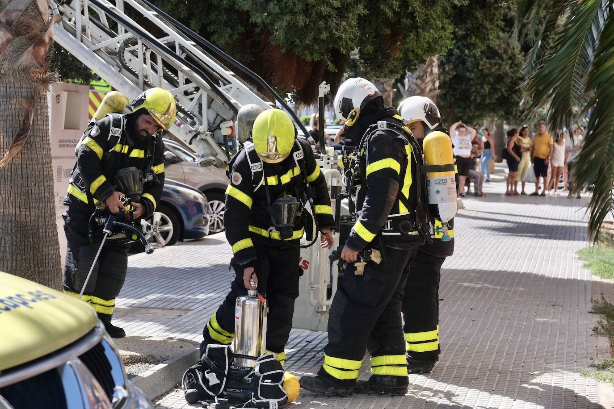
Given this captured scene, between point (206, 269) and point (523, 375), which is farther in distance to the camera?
point (206, 269)

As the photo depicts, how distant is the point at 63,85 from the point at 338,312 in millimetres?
4493

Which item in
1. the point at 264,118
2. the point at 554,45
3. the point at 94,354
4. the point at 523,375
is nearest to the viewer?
the point at 94,354

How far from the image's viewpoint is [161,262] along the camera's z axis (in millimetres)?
10250

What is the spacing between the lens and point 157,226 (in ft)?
37.5

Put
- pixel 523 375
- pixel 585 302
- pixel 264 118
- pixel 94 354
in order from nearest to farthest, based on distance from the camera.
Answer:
pixel 94 354, pixel 264 118, pixel 523 375, pixel 585 302

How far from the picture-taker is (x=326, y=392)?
5137mm

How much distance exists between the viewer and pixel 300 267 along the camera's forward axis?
536 centimetres

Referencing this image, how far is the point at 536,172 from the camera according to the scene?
21.0m

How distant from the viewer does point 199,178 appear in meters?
13.6

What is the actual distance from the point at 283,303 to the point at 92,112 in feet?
23.3

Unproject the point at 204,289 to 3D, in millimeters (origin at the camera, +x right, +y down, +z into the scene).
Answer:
(-1202, 998, 8609)

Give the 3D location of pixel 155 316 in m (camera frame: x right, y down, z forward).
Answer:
(-1.48, 1.09, 7.17)

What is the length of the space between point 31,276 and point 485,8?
7.44m

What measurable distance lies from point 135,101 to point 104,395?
3440 mm

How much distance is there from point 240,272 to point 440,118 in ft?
6.91

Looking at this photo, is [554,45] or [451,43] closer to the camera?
[554,45]

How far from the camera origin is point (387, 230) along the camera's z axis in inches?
200

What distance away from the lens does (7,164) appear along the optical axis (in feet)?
16.6

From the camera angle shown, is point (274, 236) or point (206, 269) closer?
point (274, 236)

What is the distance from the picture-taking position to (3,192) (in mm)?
5086

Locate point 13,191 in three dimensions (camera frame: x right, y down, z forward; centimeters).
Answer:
(-204, -9, 511)

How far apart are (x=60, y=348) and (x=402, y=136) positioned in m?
3.00
